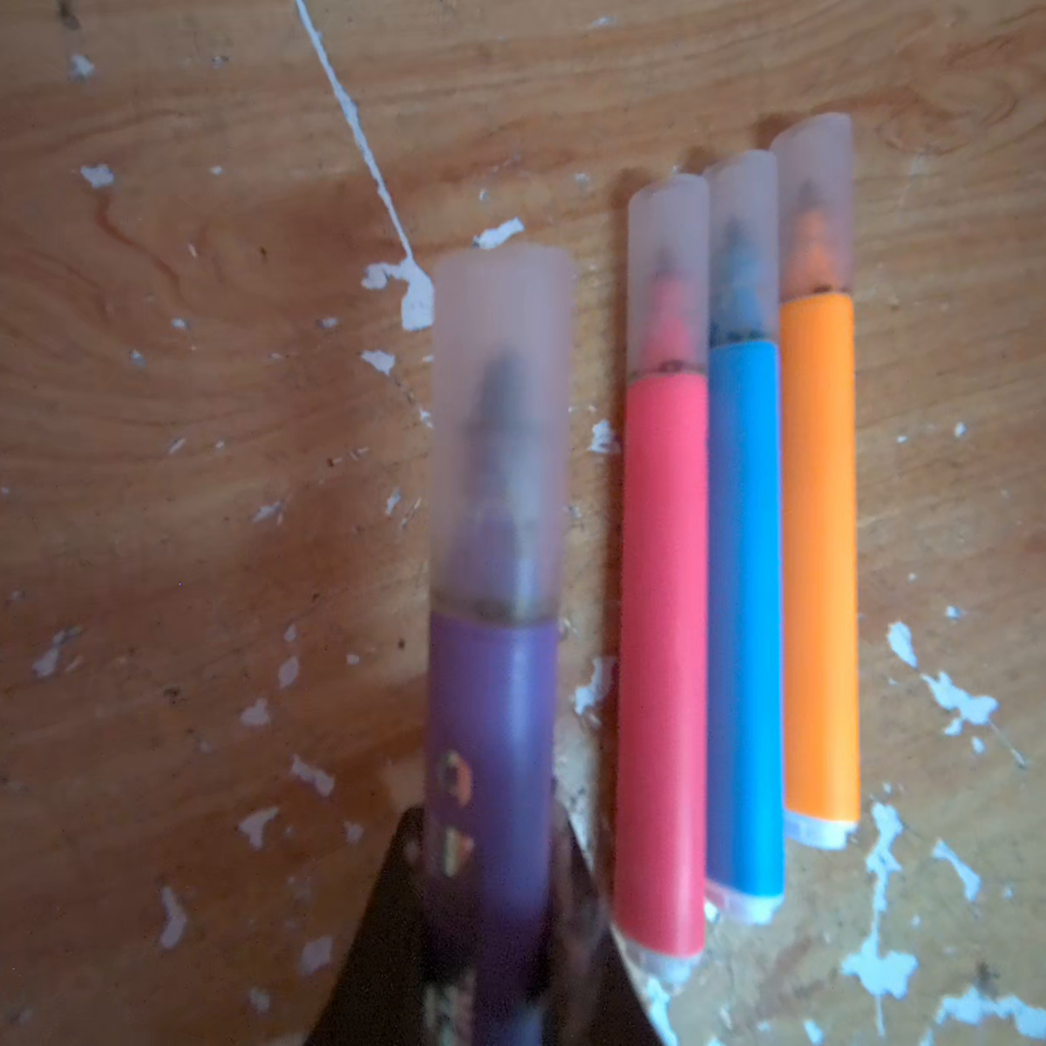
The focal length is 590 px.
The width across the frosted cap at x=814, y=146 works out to 1.5 cm.
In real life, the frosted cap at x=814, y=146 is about 3.4 cm long.
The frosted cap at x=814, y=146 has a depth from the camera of 11.9 cm.
